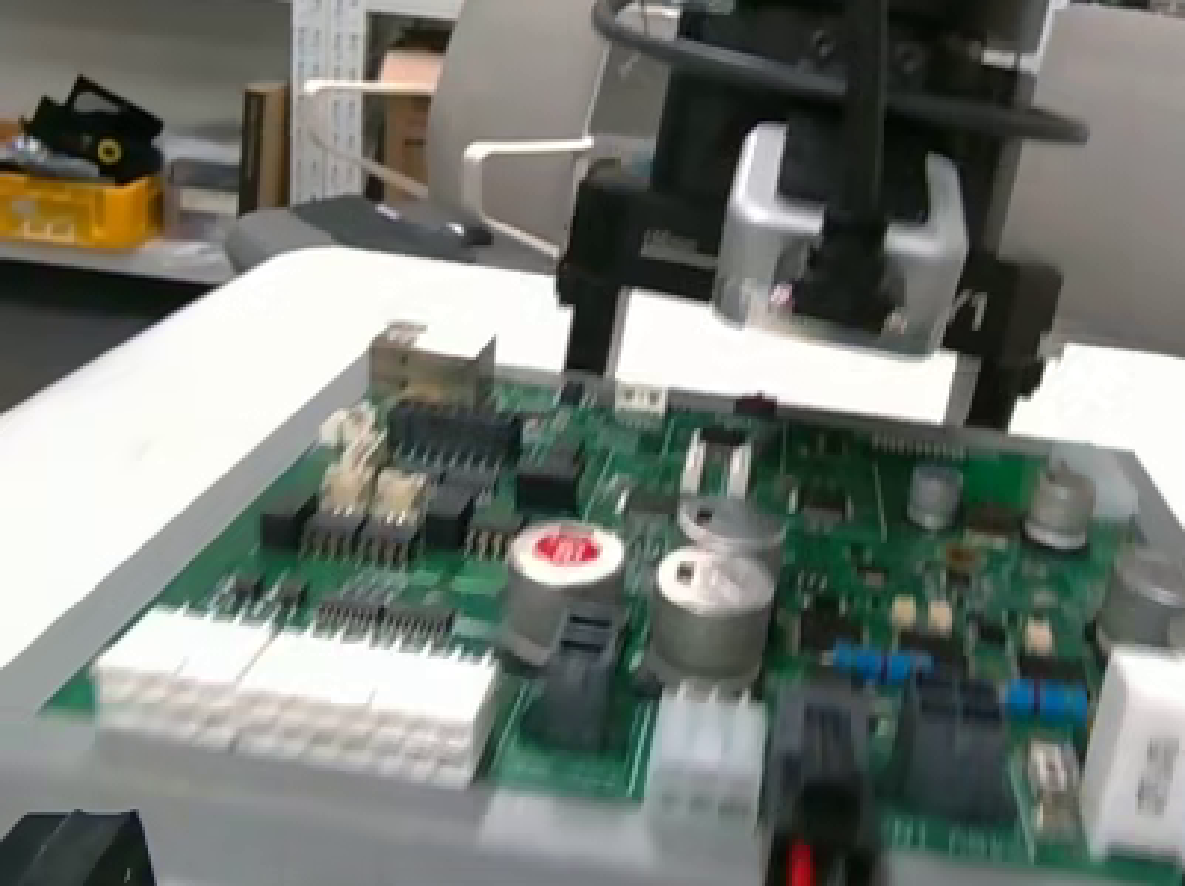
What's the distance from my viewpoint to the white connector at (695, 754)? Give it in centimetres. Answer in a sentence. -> The estimated depth of the white connector at (695, 754) from the camera is 15.3 centimetres.
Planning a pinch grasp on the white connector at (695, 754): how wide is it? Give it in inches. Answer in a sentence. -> The real width of the white connector at (695, 754) is roughly 0.6 inches.
